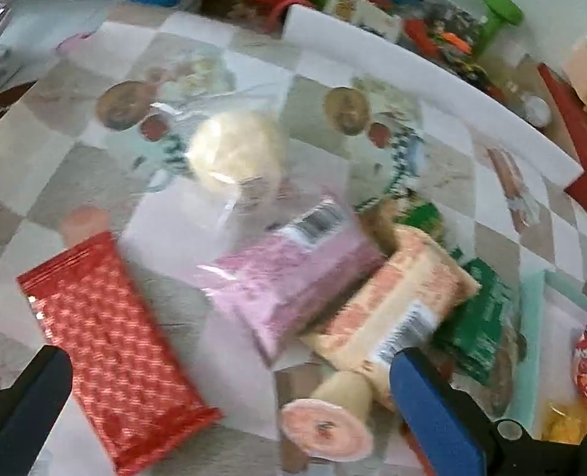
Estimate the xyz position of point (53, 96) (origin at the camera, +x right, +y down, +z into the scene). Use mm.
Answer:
(-165, -103, 215)

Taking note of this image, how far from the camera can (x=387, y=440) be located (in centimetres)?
19.4

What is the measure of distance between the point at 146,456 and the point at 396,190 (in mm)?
220

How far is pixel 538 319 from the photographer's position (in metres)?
0.242

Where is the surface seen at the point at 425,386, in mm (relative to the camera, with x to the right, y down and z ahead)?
(37, 39, 93)

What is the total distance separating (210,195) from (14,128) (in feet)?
0.454

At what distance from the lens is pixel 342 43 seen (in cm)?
34.1

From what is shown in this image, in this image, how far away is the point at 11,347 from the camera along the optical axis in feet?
0.489

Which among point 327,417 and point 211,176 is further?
point 211,176

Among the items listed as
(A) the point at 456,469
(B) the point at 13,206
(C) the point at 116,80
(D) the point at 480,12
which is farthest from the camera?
(D) the point at 480,12

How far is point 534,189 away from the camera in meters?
0.353

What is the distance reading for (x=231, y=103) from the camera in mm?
201

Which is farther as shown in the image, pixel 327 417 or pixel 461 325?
pixel 461 325

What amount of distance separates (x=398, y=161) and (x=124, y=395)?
0.256m

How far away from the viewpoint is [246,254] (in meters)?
0.188

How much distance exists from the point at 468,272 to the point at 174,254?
0.640 ft

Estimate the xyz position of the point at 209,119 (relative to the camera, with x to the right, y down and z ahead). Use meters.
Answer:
(-0.045, -0.066, 0.198)

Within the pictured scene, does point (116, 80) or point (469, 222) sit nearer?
point (116, 80)

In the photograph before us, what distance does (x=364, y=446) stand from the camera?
0.156m

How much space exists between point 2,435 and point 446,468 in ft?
0.337

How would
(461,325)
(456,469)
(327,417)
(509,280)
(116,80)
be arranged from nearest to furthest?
(456,469) → (327,417) → (461,325) → (116,80) → (509,280)

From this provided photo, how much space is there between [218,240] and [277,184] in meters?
0.047

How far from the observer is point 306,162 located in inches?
10.48
